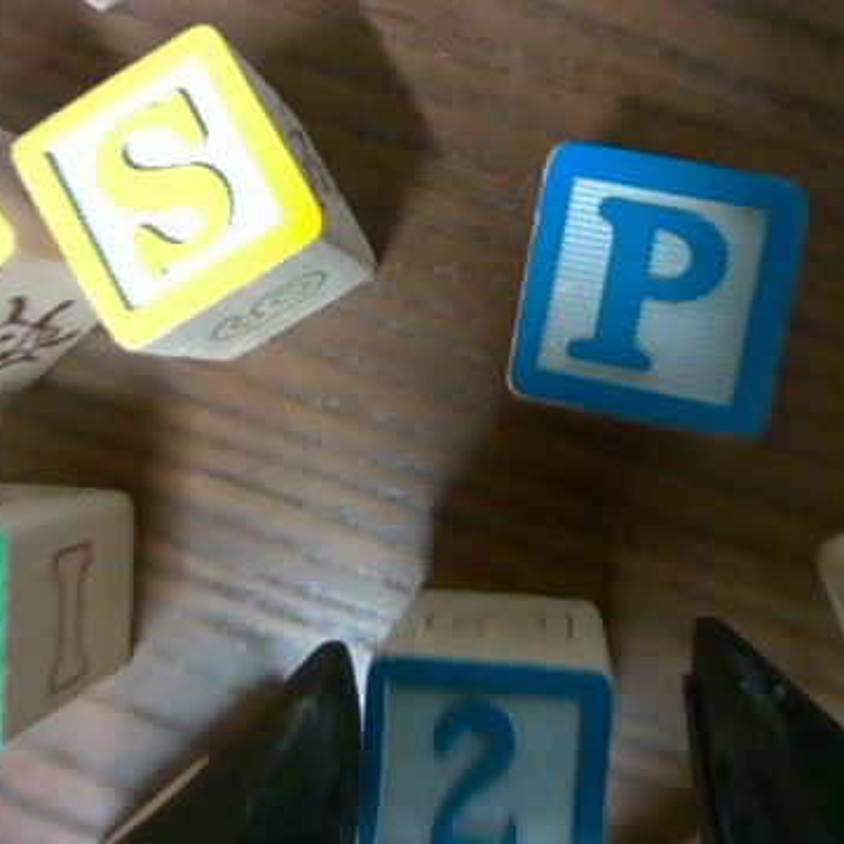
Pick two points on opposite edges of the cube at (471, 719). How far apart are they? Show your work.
Real size ~ 2.9 cm
Endpoints: (364, 715), (608, 726)
Size in the image = sqrt((608 - 364)**2 + (726 - 715)**2) = 244 px
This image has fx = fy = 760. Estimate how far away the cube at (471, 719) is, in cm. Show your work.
Depth = focal length * real size / size in the image = 760 * 2.9 / 244 = 9.0 cm
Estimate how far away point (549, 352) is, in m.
0.088
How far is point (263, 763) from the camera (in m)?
0.065
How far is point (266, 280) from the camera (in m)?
0.093
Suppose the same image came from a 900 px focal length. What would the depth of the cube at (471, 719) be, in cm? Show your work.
Depth = focal length * real size / size in the image = 900 * 2.9 / 244 = 10.7 cm
